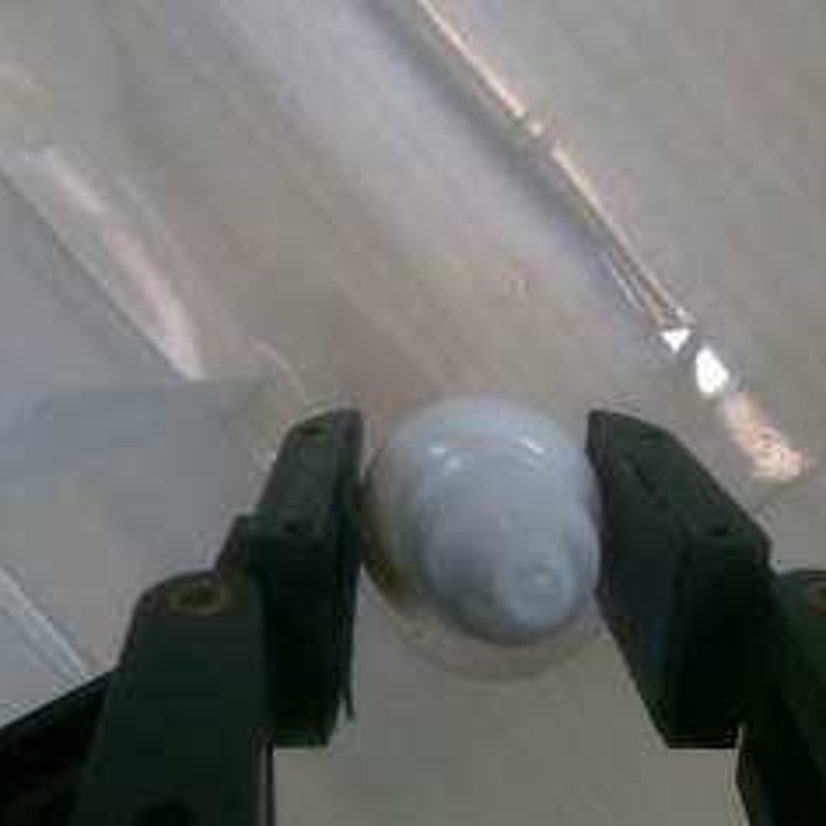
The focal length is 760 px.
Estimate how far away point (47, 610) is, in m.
0.182
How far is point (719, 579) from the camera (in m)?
0.073
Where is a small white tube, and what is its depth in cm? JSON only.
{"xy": [484, 540], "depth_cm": 7.8}
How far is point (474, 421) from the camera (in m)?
0.091
